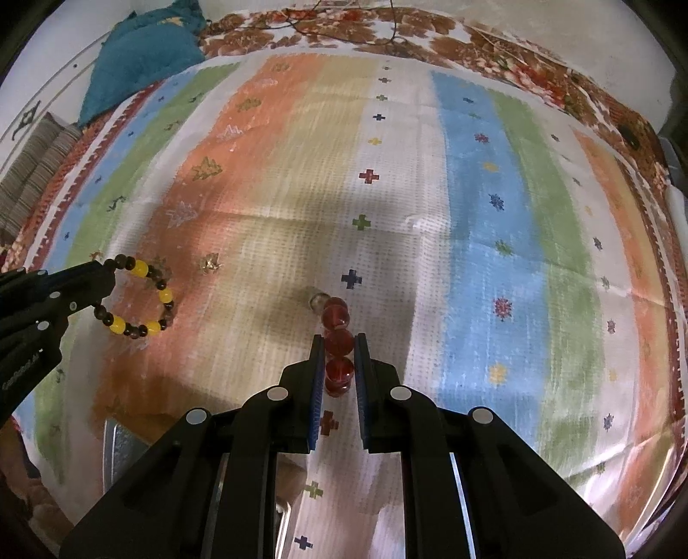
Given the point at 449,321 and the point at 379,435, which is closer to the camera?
the point at 379,435

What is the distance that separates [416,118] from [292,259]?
0.824 ft

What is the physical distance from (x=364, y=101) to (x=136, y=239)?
33.9 centimetres

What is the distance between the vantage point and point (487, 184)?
0.824 feet

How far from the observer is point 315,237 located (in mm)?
228

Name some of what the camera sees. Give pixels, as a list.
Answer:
- red bracelet (338,344)

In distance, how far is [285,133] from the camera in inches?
11.06

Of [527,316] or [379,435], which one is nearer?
[379,435]

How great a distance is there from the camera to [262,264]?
0.221 metres

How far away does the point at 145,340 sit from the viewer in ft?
0.610

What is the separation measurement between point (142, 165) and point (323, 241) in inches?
12.25

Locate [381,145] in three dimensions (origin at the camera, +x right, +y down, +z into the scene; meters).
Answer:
(0.043, -0.154, 0.270)

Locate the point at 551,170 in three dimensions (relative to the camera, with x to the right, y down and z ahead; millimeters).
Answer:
(306, -163, 273)

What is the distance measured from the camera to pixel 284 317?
8.00 inches

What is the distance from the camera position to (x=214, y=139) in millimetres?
281

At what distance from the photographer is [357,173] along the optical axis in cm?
25.3

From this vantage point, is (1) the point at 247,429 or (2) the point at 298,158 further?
(2) the point at 298,158

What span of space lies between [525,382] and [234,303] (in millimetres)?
260
